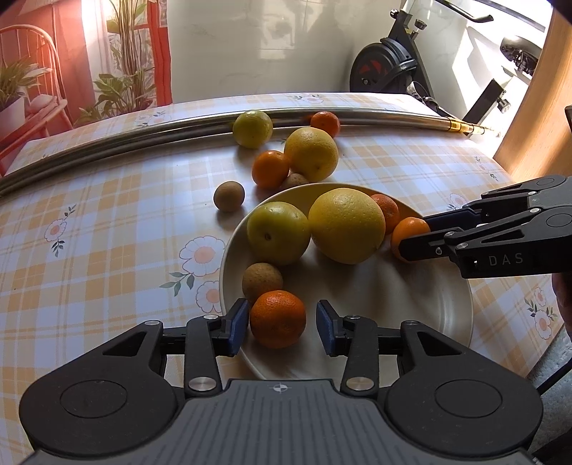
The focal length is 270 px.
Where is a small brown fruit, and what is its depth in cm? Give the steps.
Location: (262, 283)
Edge pixels: (242, 289), (279, 270)
Span in pixels = sqrt((279 - 242)^2 + (289 - 270)^2) = 42 px
True span ≈ 2.7 cm
Depth = focal length * true span / span in pixels = 270 * 2.7 / 42 = 17.4 cm
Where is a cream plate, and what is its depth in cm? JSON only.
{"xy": [447, 322], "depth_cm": 18.1}
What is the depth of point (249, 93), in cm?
132.0
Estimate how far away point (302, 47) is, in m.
1.182
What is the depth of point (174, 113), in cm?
37.2
